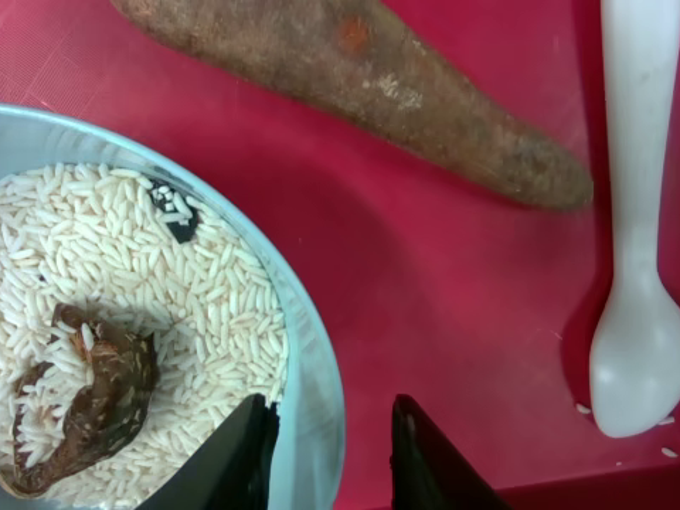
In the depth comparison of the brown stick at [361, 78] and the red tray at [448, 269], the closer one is the brown stick.
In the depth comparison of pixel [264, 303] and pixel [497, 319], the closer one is pixel [264, 303].
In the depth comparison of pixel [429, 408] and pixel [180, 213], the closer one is pixel [180, 213].
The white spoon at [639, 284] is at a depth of 0.133 meters.
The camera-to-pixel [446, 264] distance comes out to 0.131 meters.
